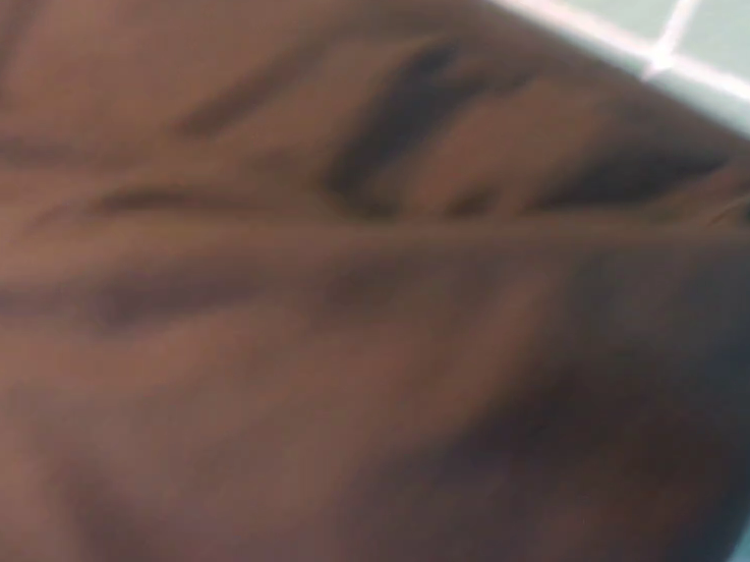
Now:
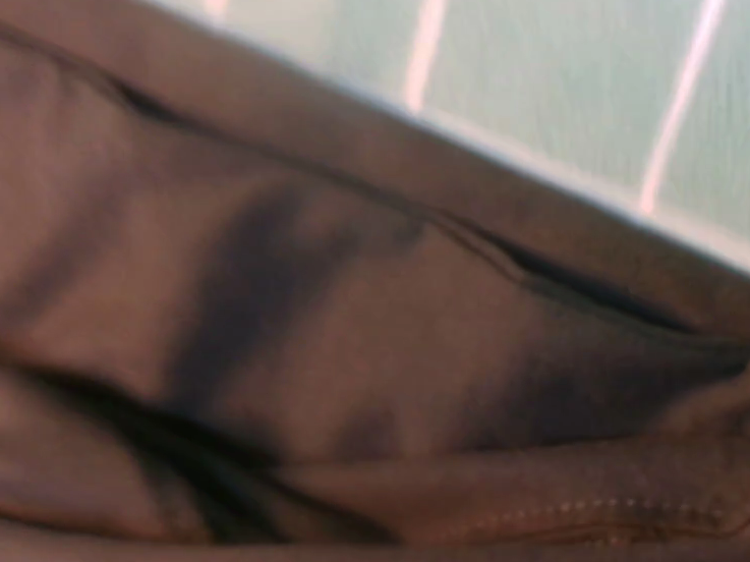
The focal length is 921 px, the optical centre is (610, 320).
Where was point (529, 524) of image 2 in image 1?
[602, 211]
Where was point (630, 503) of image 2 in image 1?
[666, 195]
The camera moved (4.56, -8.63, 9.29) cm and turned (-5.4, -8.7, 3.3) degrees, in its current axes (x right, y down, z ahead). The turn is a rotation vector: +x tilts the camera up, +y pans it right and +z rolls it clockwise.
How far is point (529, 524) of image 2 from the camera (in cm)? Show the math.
In image 1: (602, 211)
Lens distortion: small
Without the rotation = (602, 211) rotated by (5.4, 8.7, -3.3) degrees = (735, 117)
Parallax in y = 117 - 524 = -407 px
Pixels from centre = 117 - 320 = -203 px
Depth = (focal length * move down - pixels from centre * move ahead) / parallax = (921 * (-8.63) - (-203) * 9.29) / (-407) = (-7948.23 - (-1885.87)) / (-407) = -6062.36 / (-407) = 14.9 cm
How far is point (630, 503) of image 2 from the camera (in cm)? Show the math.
In image 1: (666, 195)
Lens distortion: small
Without the rotation = (666, 195) rotated by (5.4, 8.7, -3.3) degrees = (801, 94)
Parallax in y = 94 - 503 = -409 px
Pixels from centre = 94 - 320 = -226 px
Depth = (focal length * move down - pixels from centre * move ahead) / parallax = (921 * (-8.63) - (-226) * 9.29) / (-409) = (-7948.23 - (-2099.54)) / (-409) = -5848.69 / (-409) = 14.3 cm
